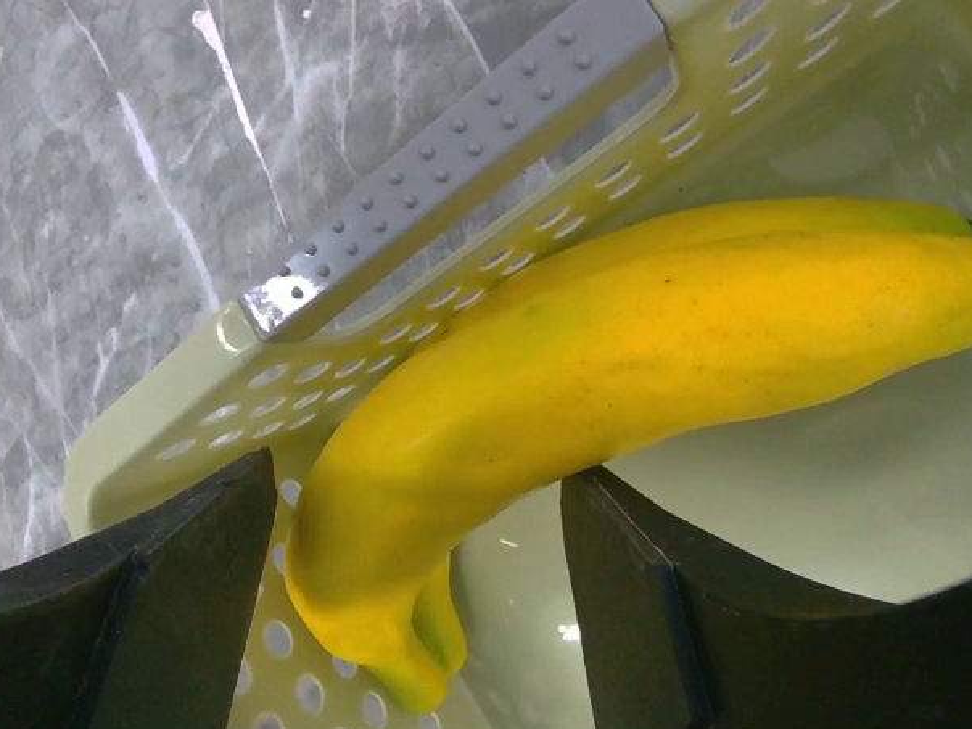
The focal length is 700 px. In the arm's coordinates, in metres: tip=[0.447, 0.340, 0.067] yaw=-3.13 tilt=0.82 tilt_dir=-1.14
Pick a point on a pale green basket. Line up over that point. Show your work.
Pale green basket: at (932, 100)
Where the gripper would land: (418, 470)
Gap right in the image ≈ 0.097 m
Gap up in the image ≈ 0.079 m
Image right, in the arm's axes = (cos(yaw), sin(yaw)) = (cos(-3.13), sin(-3.13)) = (-1.000, -0.012)
Image up, in the arm's axes = (-sin(yaw), cos(yaw)) = (0.012, -1.000)
Move = gap right · image right + gap up · image up = 0.097 · (-1.000, -0.012) + 0.079 · (0.012, -1.000) = (-0.096, -0.080) m
Target = tip + move = (0.447, 0.340) + (-0.096, -0.080) = (0.351, 0.260) m
Distance to move = √((-0.096)² + (-0.080)²) = 0.125 m
Lined up already (within 0.02 m)? 0.125 ≥ 0.02, so no
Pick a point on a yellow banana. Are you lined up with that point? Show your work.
Yellow banana: at (724, 330)
Where the gripper would land: (418, 470)
Gap right in the image ≈ 0.060 m
Gap up in the image ≈ 0.031 m
Image right, in the arm's axes = (cos(yaw), sin(yaw)) = (cos(-3.13), sin(-3.13)) = (-1.000, -0.012)
Image up, in the arm's axes = (-sin(yaw), cos(yaw)) = (0.012, -1.000)
Move = gap right · image right + gap up · image up = 0.060 · (-1.000, -0.012) + 0.031 · (0.012, -1.000) = (-0.060, -0.032) m
Target = tip + move = (0.447, 0.340) + (-0.060, -0.032) = (0.387, 0.308) m
Distance to move = √((-0.060)² + (-0.032)²) = 0.068 m
Lined up (within 0.02 m)? 0.068 ≥ 0.02, so no
